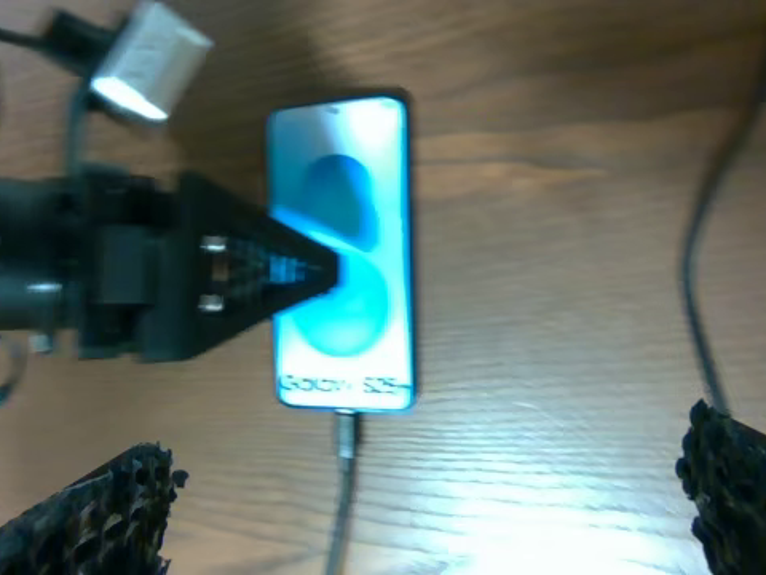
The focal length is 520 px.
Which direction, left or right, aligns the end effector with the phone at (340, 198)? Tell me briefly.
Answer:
Easy: left.
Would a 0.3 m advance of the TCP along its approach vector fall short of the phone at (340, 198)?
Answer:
no
